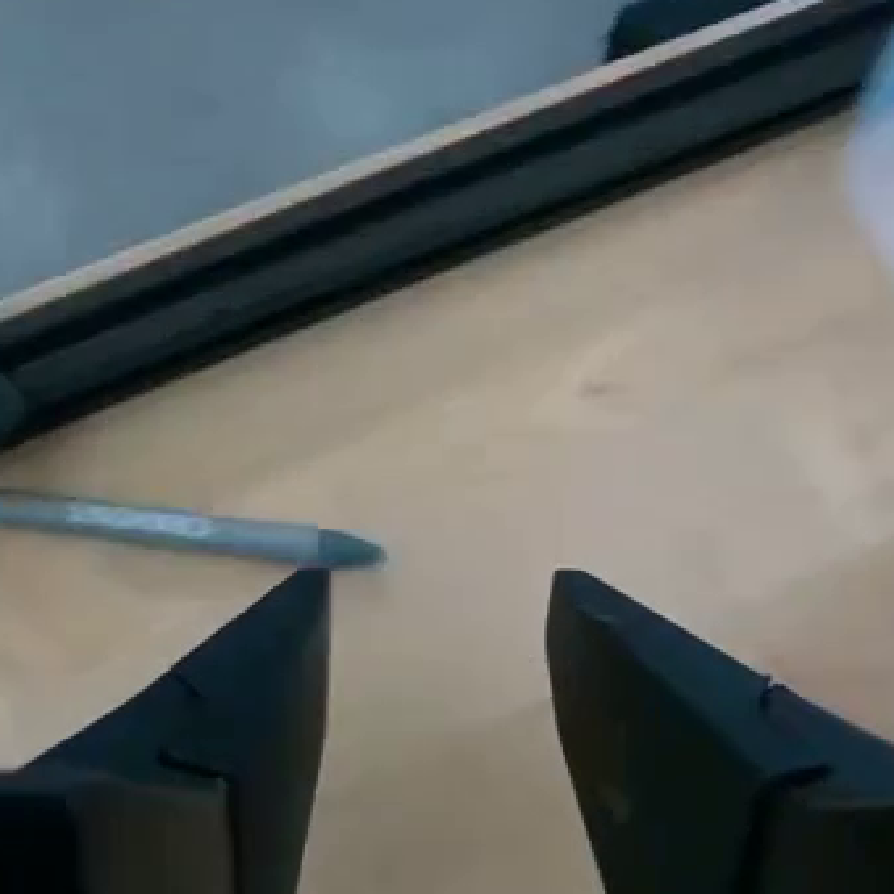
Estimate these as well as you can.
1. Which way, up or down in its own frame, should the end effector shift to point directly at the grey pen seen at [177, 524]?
down
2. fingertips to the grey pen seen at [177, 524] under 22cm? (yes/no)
yes
